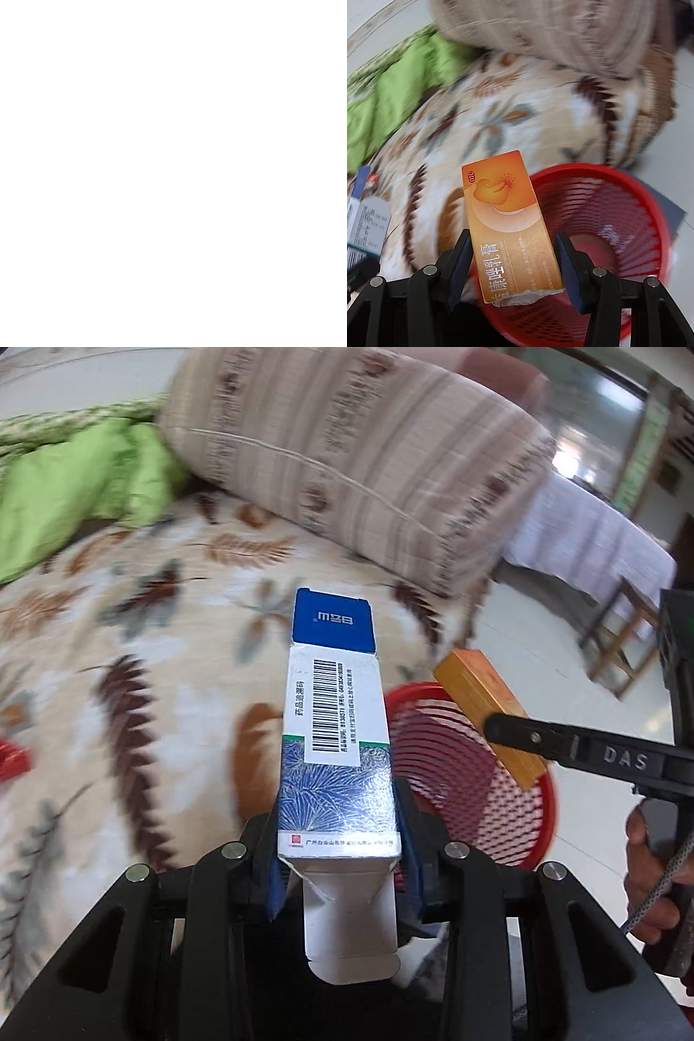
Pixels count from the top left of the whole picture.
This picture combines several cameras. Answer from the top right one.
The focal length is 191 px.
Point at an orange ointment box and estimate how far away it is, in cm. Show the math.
Location: (507, 218)
Opposite edges: (471, 241), (543, 220)
Span in the image = √((543 - 471)² + (241 - 220)²) = 75 px
Real span ≈ 4.5 cm
Depth = focal length · real span / span in the image = 191 · 4.5 / 75 = 11.5 cm
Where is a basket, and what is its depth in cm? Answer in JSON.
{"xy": [578, 168], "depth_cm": 21.0}
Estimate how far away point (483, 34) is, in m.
0.46
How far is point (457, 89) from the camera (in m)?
0.55
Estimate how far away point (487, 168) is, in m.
0.14
